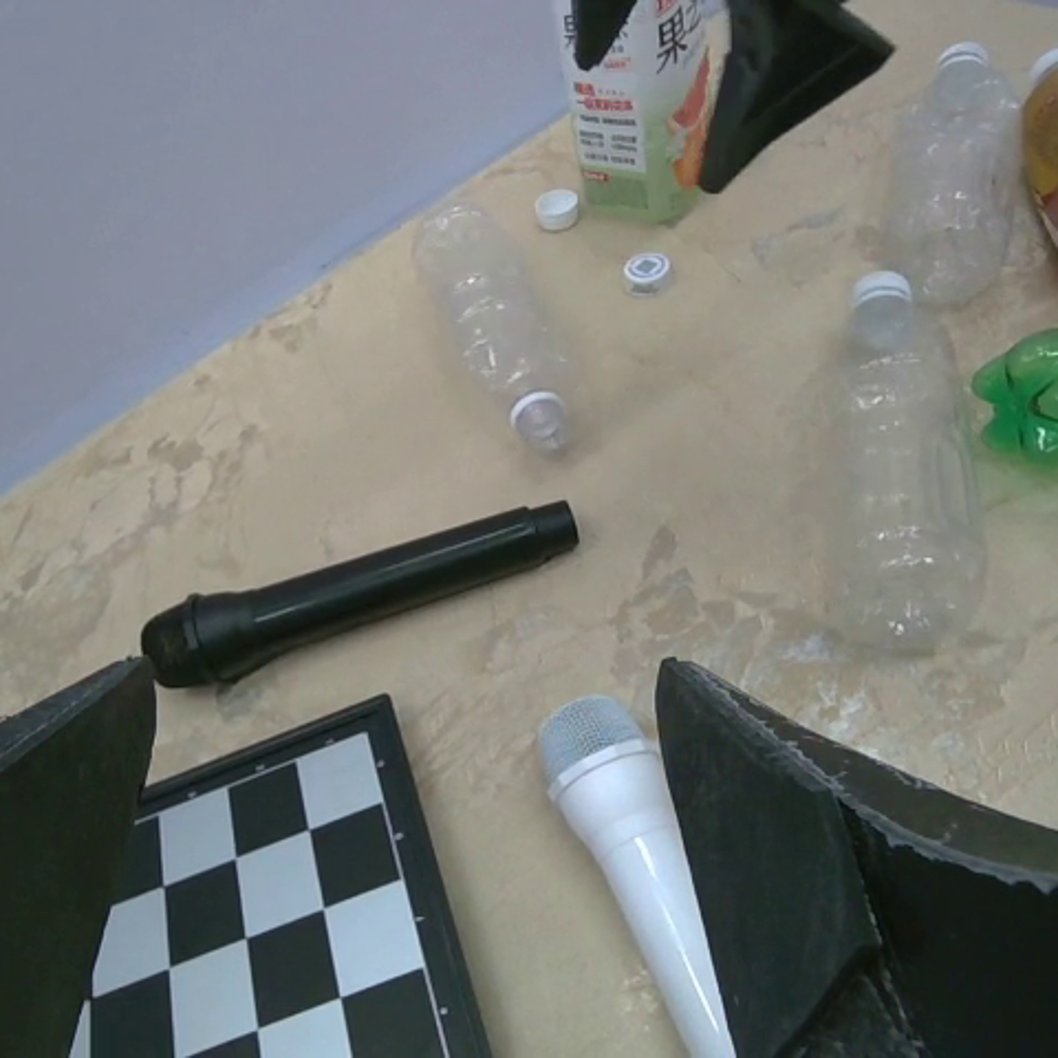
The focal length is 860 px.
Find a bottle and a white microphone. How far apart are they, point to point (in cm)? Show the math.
Bottle: at (909, 549), depth ≈ 40.1 cm
White microphone: at (605, 772), depth ≈ 33.4 cm
Offset in the image plane ≈ 17.7 cm
Depth offset = 40.1 - 33.4 = 6.7 cm
Straight-line distance = √(offset in the image plane² + depth offset²) = √(17.7² + 6.7²) = 18.9 cm
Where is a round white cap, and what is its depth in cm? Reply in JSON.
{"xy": [1056, 56], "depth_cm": 52.0}
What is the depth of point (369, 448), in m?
0.542
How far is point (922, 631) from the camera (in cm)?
38.0
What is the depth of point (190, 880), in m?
0.379
